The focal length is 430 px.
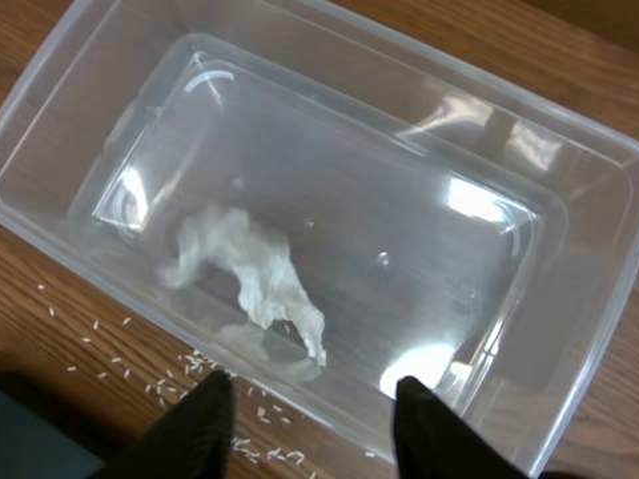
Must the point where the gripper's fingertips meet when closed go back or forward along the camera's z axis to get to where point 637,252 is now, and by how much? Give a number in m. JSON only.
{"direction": "forward", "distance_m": 0.100}

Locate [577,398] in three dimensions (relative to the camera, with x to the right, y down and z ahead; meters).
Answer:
(0.111, 0.069, 0.186)

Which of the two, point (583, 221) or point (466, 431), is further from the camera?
point (583, 221)

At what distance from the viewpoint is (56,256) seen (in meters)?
0.218

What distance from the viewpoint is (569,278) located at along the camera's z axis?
24.4cm

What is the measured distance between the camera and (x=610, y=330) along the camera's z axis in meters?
0.190

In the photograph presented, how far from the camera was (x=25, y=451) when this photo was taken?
11.54 inches

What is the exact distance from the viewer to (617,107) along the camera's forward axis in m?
0.321

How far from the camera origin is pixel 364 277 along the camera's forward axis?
0.303 meters

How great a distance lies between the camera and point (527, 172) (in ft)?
0.941

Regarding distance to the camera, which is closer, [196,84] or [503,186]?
[503,186]

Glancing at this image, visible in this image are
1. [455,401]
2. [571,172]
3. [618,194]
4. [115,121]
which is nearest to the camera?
[618,194]

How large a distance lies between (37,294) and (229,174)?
168 millimetres

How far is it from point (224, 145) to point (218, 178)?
0.027 m

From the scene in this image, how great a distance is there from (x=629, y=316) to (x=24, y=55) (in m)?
0.507

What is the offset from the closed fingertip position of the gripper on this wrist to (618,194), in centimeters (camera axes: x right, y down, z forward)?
(15.2, -5.6, 12.1)

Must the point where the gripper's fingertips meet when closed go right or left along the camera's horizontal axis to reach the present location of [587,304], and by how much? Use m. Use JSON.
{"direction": "right", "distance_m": 0.130}

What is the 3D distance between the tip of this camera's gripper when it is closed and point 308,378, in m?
0.208

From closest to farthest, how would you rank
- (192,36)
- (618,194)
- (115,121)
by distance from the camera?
(618,194) < (115,121) < (192,36)

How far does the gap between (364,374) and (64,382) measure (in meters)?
0.212

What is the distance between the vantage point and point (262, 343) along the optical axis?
0.300m

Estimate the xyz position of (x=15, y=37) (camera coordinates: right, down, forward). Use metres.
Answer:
(-0.259, -0.172, 0.362)

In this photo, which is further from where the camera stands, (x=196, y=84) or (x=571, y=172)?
(x=196, y=84)

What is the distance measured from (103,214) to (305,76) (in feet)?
0.603

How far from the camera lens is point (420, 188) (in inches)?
12.29

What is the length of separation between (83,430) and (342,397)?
0.590 ft

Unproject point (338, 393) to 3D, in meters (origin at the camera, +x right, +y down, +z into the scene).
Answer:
(0.013, 0.104, 0.291)
